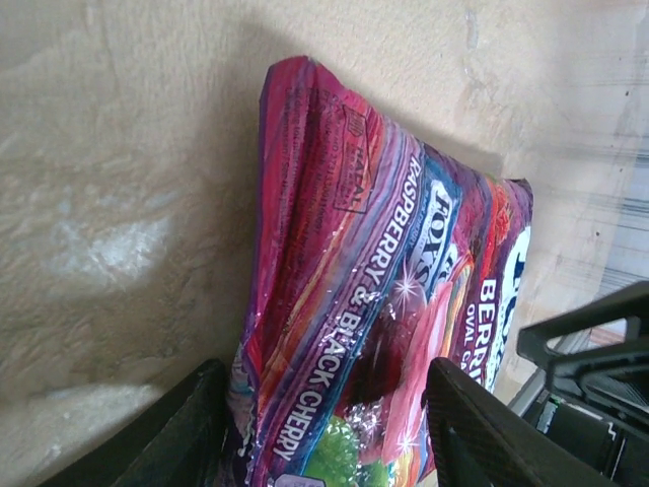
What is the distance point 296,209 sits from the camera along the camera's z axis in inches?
2.98

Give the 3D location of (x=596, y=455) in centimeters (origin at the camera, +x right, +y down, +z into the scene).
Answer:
(27.9, 21.6, 39.4)

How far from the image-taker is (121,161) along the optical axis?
6.9cm

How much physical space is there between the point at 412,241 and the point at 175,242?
0.052m

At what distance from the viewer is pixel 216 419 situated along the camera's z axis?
87 millimetres

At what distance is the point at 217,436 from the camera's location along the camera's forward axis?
8.9cm

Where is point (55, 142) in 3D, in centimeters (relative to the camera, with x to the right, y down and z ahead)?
(-4.2, -1.5, 6.2)

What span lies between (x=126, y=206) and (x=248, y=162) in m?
0.028

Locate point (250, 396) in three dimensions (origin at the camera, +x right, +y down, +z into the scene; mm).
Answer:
(-14, 31, 80)

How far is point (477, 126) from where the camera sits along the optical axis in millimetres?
166

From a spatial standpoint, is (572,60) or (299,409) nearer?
(299,409)

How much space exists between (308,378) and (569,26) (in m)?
0.247

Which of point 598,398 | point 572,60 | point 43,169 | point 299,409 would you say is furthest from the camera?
point 572,60

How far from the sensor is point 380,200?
8.4cm

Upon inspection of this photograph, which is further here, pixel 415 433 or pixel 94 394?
pixel 415 433

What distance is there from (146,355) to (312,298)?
3.7cm

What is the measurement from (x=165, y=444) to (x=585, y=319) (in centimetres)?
21.2

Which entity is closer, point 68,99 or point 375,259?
point 68,99

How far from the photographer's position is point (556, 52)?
0.214 metres

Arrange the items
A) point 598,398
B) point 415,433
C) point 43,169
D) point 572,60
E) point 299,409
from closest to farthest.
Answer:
point 43,169
point 299,409
point 415,433
point 598,398
point 572,60

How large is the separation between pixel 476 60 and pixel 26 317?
0.162 metres

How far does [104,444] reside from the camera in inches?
2.40

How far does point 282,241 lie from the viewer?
0.247ft
